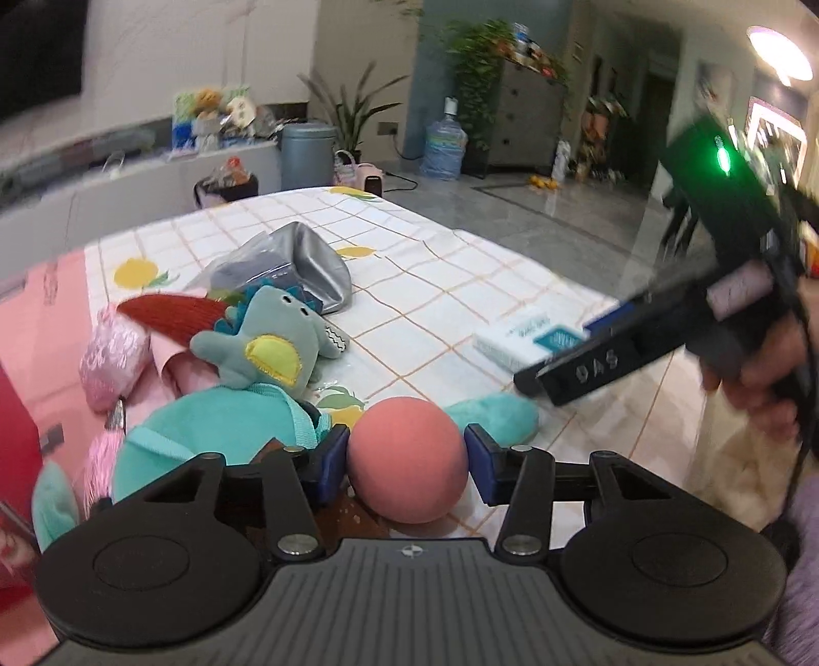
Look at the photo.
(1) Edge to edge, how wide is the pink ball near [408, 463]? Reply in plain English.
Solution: Roughly 0.04 metres.
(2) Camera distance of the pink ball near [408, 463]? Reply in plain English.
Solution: Depth: 0.12 metres.
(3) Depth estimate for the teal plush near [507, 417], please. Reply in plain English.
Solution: Close to 0.19 metres.
